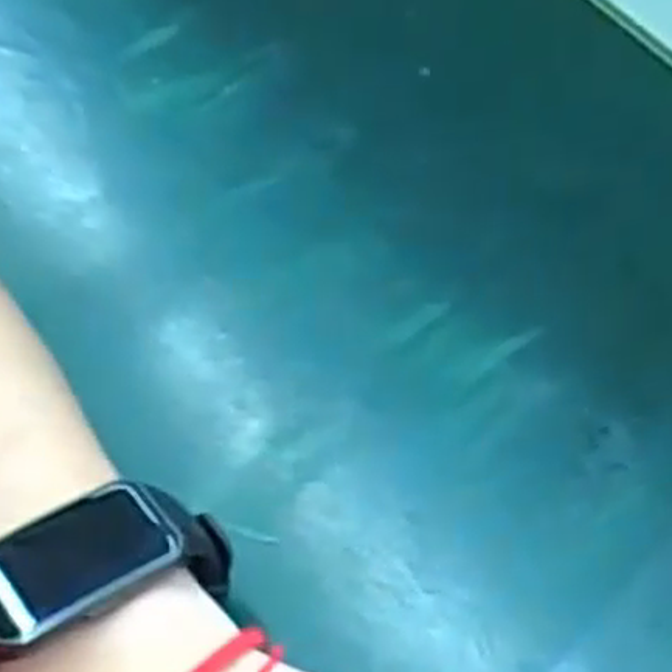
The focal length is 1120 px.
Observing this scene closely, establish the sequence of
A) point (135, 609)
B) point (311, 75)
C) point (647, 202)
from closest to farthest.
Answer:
point (135, 609) < point (647, 202) < point (311, 75)

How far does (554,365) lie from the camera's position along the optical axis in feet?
1.025

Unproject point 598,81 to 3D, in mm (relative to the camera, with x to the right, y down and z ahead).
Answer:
(86, -83, 369)

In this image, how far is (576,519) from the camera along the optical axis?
0.284 metres

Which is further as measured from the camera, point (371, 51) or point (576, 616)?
point (371, 51)

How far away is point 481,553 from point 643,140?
153 millimetres

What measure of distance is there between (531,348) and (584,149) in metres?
0.080

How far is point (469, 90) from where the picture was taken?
37.1 centimetres

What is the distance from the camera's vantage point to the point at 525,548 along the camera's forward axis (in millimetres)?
285

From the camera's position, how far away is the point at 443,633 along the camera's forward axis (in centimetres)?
28.7

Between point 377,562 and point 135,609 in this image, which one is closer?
point 135,609

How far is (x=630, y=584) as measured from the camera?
27.2 cm

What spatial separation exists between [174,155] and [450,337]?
0.128 meters

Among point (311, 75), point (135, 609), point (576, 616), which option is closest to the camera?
point (135, 609)

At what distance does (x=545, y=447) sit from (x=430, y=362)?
4.3cm

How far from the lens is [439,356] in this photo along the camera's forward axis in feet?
1.050

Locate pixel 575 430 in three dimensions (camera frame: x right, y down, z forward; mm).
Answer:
(65, 25, 299)

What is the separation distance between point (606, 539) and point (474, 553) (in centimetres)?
3.5

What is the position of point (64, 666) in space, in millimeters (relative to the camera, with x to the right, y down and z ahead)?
(-56, 68, 234)

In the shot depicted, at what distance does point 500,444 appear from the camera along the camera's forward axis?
30.1 cm

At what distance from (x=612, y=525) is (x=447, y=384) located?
0.063 m

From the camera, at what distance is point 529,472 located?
29.4 centimetres

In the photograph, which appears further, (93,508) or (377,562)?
(377,562)
